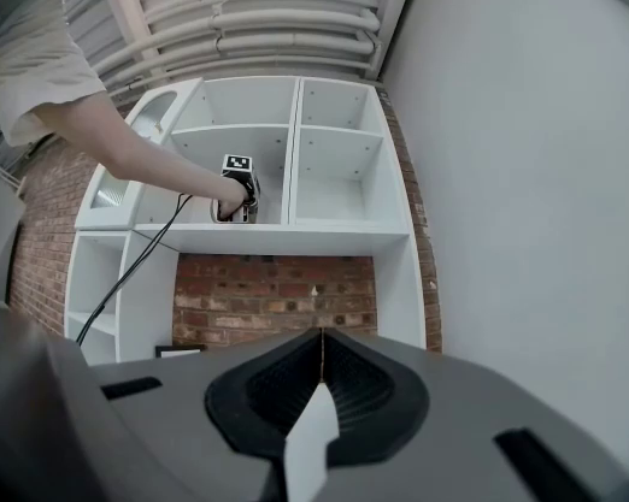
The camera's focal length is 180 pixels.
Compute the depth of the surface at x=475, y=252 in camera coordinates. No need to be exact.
Approx. 20 inches

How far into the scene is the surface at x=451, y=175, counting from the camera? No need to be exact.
Approx. 23 inches

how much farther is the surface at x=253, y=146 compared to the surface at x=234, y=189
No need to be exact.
Approx. 6 inches

